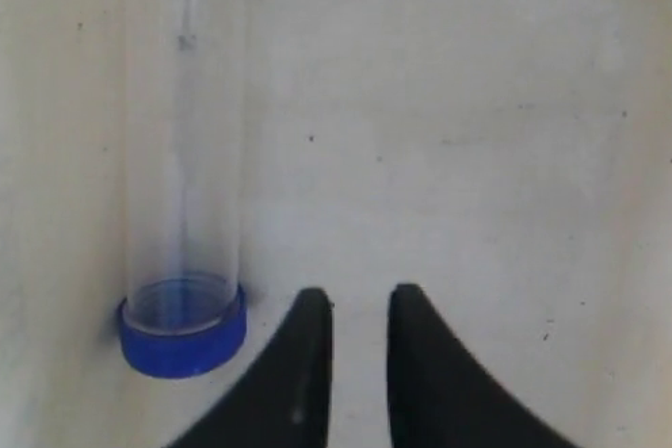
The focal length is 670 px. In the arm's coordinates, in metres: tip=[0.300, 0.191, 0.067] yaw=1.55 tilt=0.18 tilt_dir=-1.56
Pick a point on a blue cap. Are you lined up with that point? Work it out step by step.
Blue cap: at (155, 355)
Spot straight below the gripper: (398, 191)
Gap right in the image: about -0.058 m
Gap up in the image: about -0.039 m
Image right, in the arm's axes = (cos(yaw), sin(yaw)) = (cos(1.55), sin(1.55)) = (0.021, 1.000)
Image up, in the arm's axes = (-sin(yaw), cos(yaw)) = (-1.000, 0.021)
Move = gap right * image right + gap up * image up = -0.058 * (0.021, 1.000) + (-0.039) * (-1.000, 0.021) = (0.038, -0.059) m
Target = tip + move = (0.300, 0.191) + (0.038, -0.059) = (0.338, 0.132) m
Distance to move = sqrt(0.038^2 + (-0.059)^2) = 0.070 m
Lined up (within 0.02 m)? 0.070 >= 0.02, so no
